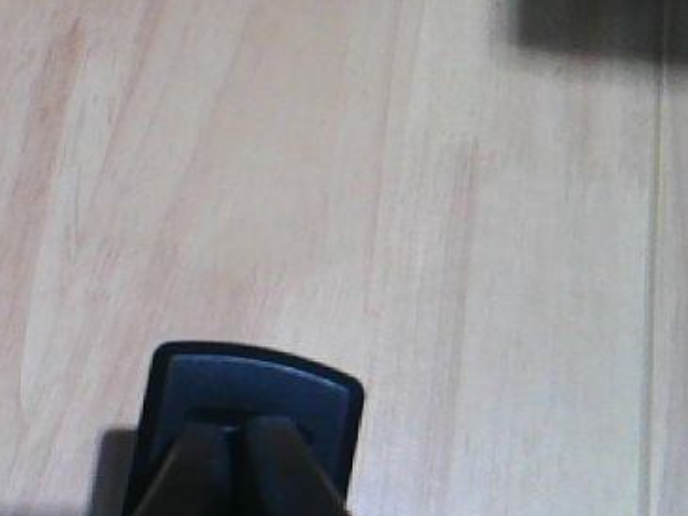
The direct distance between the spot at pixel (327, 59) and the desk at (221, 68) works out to 3.0 cm.
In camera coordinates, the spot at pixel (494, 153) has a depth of 26.1 cm.
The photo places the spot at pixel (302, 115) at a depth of 25.4 cm.
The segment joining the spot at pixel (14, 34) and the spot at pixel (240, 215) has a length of 8.2 cm.
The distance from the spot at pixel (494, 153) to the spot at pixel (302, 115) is 5.4 cm.
